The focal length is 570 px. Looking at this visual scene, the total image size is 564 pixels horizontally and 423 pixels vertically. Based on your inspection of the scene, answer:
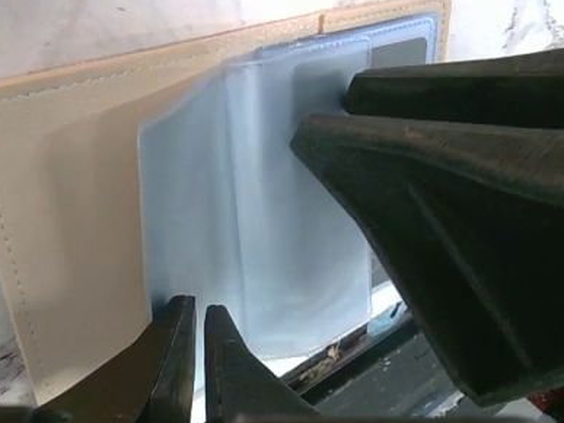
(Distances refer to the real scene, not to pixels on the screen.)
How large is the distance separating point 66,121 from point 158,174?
0.090ft

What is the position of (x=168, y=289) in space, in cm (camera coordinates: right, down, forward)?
(-3.1, 2.1, 15.3)

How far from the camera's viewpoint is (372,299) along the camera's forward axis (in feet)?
0.74

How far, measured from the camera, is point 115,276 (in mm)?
148

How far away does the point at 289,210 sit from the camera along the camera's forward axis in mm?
175

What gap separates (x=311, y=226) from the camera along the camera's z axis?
0.18 meters

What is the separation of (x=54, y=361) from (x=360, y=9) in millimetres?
132

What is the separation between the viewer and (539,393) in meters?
0.13

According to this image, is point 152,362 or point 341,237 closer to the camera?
point 152,362

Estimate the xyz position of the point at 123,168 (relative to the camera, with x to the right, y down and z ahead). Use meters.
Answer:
(-0.039, -0.011, 0.139)

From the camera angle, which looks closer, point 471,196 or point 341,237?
point 471,196

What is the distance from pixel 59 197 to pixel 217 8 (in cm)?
6.0

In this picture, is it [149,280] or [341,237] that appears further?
[341,237]

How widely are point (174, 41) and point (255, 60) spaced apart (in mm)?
24

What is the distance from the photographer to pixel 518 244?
4.45 inches

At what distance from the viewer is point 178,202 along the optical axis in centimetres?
15.0

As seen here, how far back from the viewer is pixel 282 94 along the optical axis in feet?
0.52

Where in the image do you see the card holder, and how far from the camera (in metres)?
(48, 226), 0.131 metres
